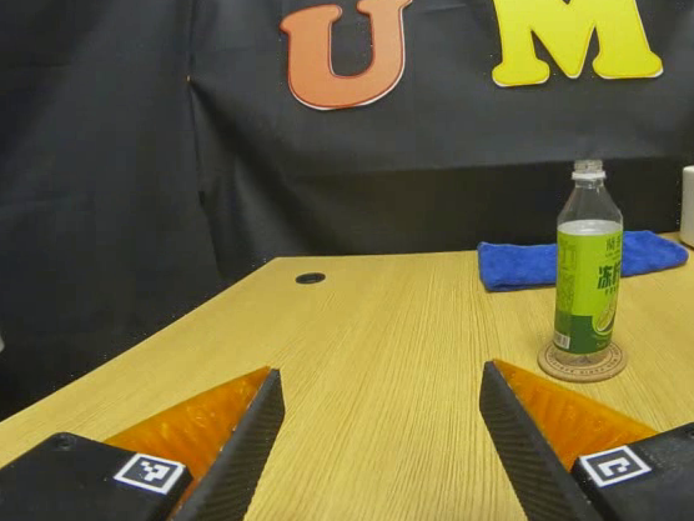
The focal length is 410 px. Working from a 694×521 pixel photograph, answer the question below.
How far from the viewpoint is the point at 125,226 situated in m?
0.75

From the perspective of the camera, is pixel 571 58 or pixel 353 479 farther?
pixel 571 58

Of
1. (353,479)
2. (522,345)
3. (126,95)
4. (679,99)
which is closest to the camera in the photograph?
(353,479)

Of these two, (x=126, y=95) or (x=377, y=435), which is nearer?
(x=377, y=435)

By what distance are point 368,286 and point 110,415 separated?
42.8 cm

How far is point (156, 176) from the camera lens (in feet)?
2.60

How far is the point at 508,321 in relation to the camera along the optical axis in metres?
0.45

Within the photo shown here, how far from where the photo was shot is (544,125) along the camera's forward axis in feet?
1.97

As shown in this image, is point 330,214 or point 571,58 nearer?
point 571,58

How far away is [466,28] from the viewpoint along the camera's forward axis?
0.60 m

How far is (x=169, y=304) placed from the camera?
83.7 cm

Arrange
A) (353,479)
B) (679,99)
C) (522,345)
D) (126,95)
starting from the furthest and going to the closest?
(126,95)
(679,99)
(522,345)
(353,479)

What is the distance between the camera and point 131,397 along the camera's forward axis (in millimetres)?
360

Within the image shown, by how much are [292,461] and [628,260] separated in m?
0.53

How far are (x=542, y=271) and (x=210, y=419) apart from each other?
0.55m

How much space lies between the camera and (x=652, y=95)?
51.2 centimetres

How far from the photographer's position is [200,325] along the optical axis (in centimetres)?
54.7

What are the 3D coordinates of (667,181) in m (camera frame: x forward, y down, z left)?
(0.558, -0.145, -0.598)

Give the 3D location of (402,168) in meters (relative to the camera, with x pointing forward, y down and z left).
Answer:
(0.711, -0.192, -0.102)

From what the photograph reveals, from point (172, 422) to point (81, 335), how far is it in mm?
783

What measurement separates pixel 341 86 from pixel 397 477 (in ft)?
2.42

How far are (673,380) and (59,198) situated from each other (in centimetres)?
97.9

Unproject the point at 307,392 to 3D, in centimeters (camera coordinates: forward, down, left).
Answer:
(36.2, 14.4, 3.9)
